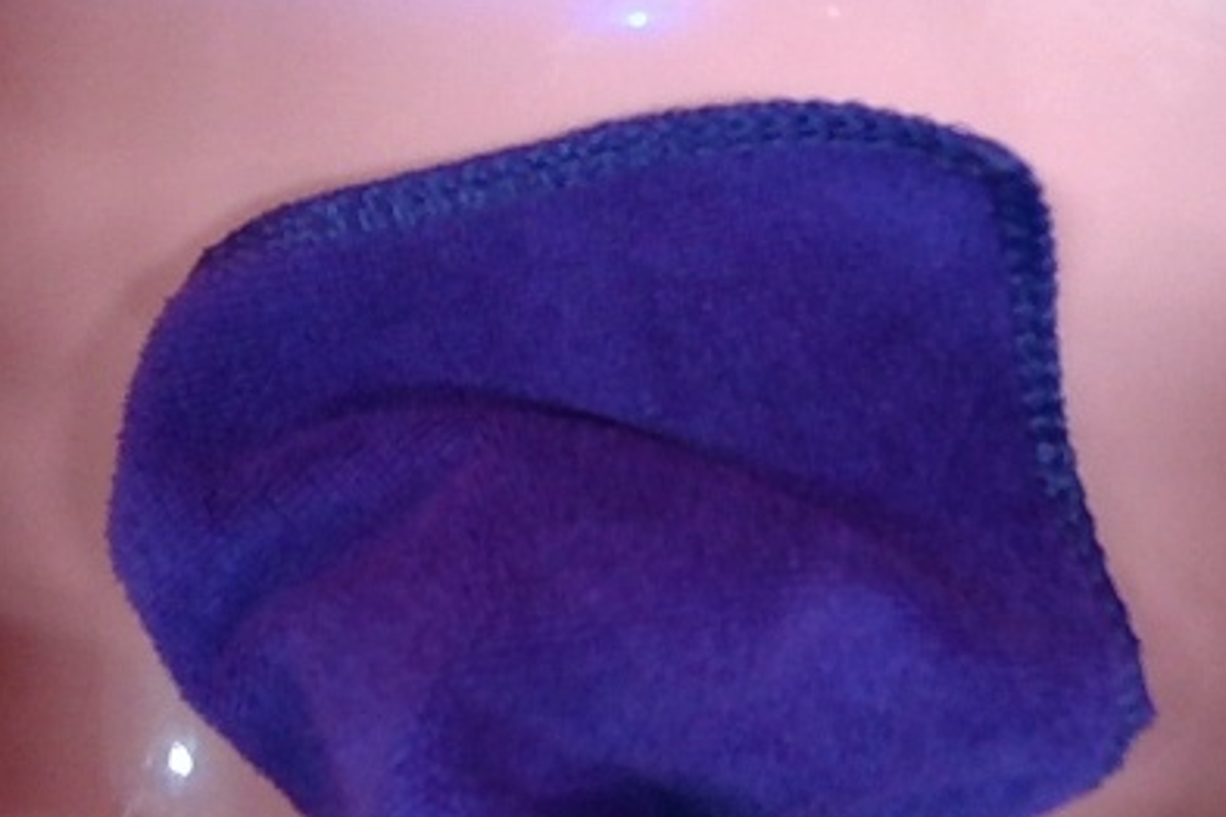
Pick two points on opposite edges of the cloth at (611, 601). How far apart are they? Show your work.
Actual size ≈ 10.1 cm
Opposite edges: (282, 787), (1057, 351)
Apparent size = sqrt((1057 - 282)^2 + (787 - 351)^2) = 889 px
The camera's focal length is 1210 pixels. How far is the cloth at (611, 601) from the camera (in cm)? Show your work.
Distance from the camera = focal length * actual size / apparent size = 1210 * 10.1 / 889 = 13.7 cm
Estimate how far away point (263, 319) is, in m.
0.135
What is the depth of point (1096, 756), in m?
0.147
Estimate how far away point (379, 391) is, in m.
0.137
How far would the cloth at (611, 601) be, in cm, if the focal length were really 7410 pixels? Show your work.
Distance from the camera = focal length * actual size / apparent size = 7410 * 10.1 / 889 = 84.2 cm
